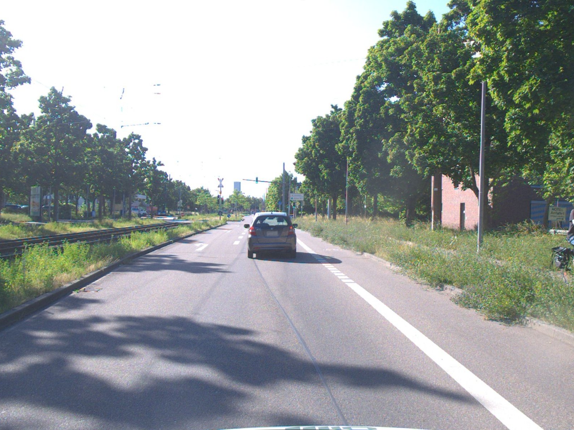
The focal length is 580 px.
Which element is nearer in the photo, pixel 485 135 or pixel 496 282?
pixel 496 282

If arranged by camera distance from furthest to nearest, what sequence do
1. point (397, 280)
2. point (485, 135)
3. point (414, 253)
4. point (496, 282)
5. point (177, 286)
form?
point (485, 135), point (414, 253), point (397, 280), point (177, 286), point (496, 282)

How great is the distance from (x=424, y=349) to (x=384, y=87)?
30373mm

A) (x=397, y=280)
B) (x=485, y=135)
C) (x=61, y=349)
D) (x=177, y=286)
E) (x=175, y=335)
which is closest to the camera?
(x=61, y=349)

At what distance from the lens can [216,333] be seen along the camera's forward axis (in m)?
7.53

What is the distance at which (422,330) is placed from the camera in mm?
7671

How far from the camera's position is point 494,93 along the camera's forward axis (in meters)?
14.5

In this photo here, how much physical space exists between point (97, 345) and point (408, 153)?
2166 centimetres

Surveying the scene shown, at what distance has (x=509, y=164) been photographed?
972 inches

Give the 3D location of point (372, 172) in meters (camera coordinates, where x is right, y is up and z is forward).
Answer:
(5.61, 2.67, 37.97)

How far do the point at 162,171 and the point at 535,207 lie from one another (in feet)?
148

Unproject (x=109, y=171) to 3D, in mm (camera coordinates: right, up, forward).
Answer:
(-16341, 3864, 53711)

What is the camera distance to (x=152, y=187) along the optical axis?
7379cm

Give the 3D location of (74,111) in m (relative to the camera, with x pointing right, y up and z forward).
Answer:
(-14.47, 6.74, 39.84)

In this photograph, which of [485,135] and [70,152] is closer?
[485,135]

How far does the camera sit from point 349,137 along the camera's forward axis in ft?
123

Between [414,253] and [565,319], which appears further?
[414,253]

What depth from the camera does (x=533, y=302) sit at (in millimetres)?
8450

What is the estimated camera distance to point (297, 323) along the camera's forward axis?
26.7 ft

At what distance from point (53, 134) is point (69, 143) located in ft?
9.05

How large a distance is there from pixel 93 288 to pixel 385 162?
83.8ft

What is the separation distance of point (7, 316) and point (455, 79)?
18.5 m

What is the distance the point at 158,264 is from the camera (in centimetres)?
1684
